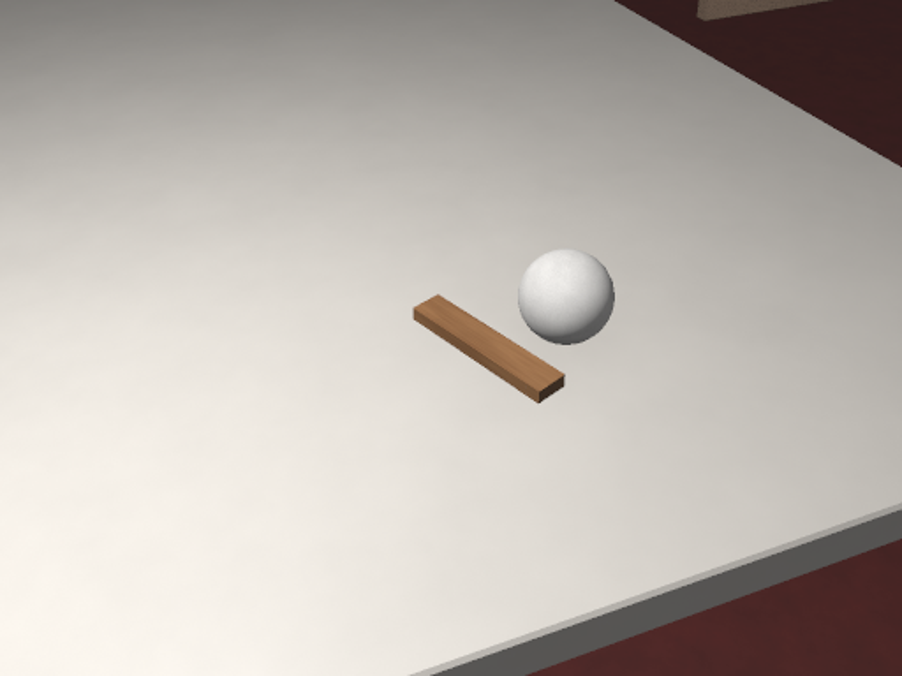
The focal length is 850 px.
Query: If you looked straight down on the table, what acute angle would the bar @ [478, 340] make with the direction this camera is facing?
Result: around 41 degrees
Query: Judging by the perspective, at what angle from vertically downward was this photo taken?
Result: around 52 degrees
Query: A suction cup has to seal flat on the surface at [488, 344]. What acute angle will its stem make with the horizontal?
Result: around 89 degrees
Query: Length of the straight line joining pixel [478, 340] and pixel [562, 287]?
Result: around 2.4 inches
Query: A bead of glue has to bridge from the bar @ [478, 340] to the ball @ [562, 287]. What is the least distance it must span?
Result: around 0.4 inches
